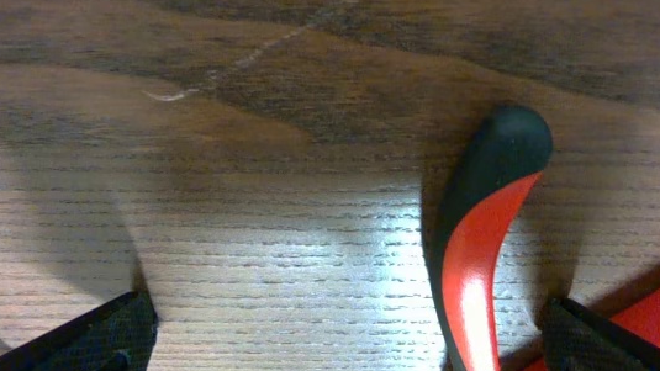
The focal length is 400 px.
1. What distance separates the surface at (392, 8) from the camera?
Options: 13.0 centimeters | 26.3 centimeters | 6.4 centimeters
6.4 centimeters
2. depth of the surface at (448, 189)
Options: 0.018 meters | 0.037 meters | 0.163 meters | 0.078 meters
0.078 meters
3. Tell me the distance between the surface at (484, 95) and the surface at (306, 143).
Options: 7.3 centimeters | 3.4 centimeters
3.4 centimeters
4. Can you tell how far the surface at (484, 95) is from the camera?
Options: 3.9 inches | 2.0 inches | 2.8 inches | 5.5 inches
2.8 inches
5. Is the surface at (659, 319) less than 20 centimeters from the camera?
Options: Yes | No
Yes
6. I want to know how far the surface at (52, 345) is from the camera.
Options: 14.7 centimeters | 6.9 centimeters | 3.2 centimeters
6.9 centimeters
